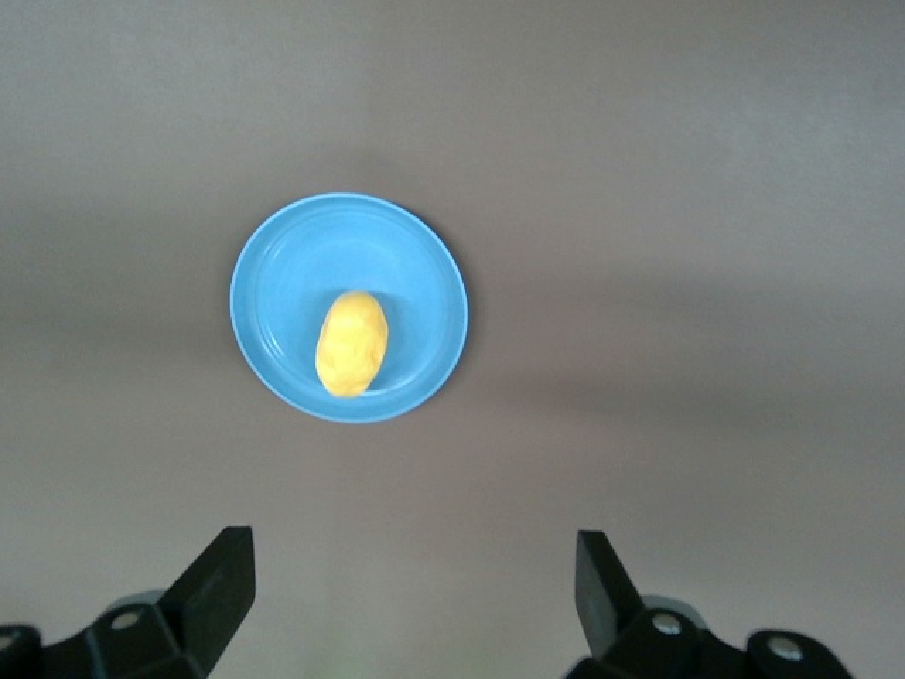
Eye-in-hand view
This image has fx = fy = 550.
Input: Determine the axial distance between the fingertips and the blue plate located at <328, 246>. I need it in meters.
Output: 0.308 m
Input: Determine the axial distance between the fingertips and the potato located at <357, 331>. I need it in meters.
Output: 0.273 m
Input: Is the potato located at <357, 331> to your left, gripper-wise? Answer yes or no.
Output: yes
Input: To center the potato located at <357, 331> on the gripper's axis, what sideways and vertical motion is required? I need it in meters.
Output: left 0.064 m and up 0.036 m
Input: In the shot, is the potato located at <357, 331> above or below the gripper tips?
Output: above
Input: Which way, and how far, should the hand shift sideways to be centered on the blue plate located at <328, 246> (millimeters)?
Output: left 93 mm
